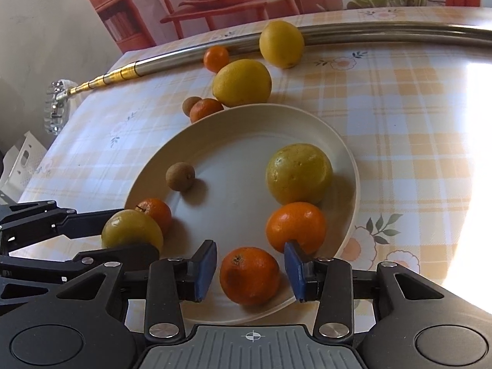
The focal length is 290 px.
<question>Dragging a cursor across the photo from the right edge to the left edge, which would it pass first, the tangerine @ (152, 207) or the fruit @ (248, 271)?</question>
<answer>The fruit</answer>
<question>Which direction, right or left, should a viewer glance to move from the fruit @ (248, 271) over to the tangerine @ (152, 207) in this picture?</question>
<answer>Left</answer>
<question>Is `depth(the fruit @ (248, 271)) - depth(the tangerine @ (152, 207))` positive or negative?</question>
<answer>Negative</answer>
